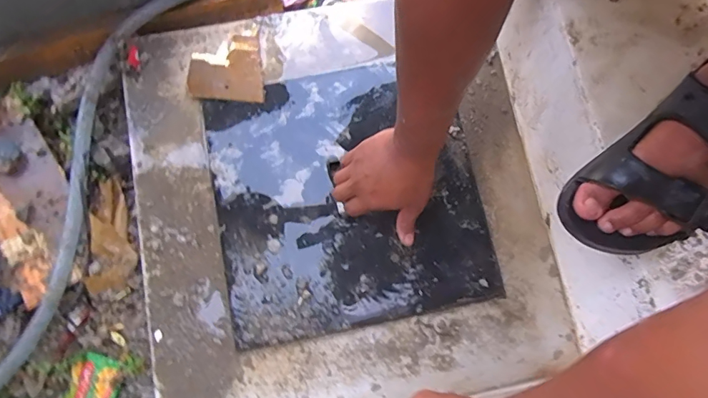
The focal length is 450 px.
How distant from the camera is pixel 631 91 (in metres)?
0.439

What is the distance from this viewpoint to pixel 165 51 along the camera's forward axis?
2.073 feet

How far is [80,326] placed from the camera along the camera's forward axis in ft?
1.928

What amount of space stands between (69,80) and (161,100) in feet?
0.506

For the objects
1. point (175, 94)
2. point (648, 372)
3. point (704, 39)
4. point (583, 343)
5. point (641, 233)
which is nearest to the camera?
point (648, 372)

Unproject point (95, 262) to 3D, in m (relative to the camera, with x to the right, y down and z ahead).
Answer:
(-0.333, 0.081, 0.577)

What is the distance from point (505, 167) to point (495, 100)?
3.77 inches

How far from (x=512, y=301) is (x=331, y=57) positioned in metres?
0.406

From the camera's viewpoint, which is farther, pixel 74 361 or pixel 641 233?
pixel 74 361

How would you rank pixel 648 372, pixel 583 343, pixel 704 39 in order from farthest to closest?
1. pixel 583 343
2. pixel 704 39
3. pixel 648 372

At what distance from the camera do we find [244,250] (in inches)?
22.21

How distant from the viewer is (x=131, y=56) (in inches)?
24.41

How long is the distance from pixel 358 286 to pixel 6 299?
18.26 inches

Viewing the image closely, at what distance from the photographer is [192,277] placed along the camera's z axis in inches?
22.37

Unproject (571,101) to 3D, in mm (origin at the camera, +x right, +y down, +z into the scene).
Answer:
(226, -101, 465)

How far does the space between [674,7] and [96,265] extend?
28.76 inches

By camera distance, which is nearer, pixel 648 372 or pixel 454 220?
pixel 648 372

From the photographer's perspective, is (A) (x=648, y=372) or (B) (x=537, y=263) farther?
(B) (x=537, y=263)

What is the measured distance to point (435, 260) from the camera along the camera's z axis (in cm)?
56.9

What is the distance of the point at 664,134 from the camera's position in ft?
1.211

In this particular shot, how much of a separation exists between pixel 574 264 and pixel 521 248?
0.069m

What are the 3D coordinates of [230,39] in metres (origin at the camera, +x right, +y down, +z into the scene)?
(-0.173, -0.223, 0.630)

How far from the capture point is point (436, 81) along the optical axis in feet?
1.257
